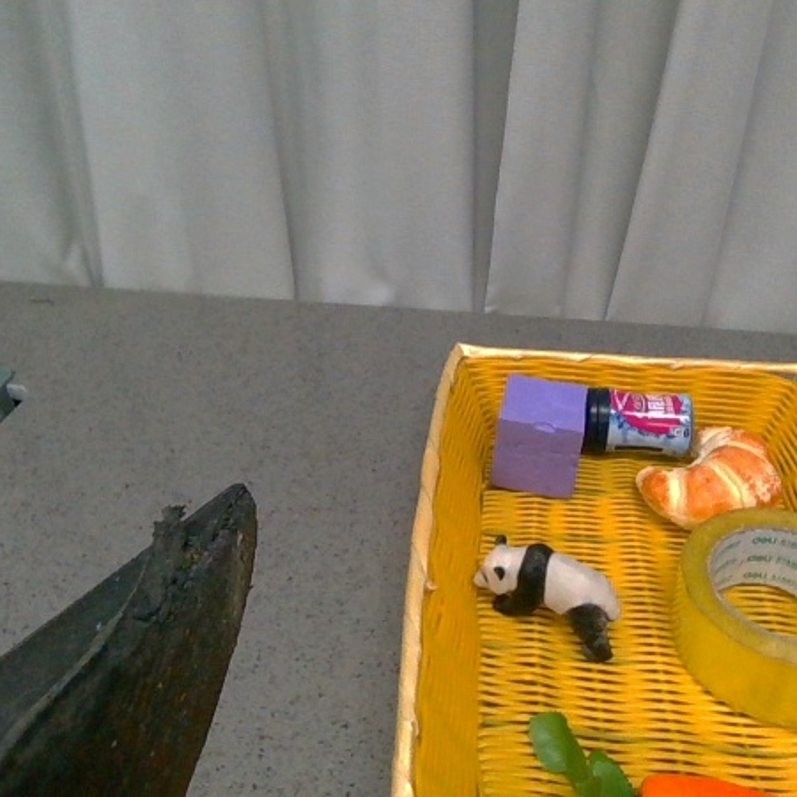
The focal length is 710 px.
1. How much further along its pointing direction must the tool tip go to reach the level of the basket @ (480, 672)? Answer in cm. Return JSON.
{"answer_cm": 17.1}
2. Need to align with the basket @ (480, 672): what's my horizontal and vertical correction? Answer in cm. Return JSON. Use signs: + is right and up.
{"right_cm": -0.8, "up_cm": -25.7}
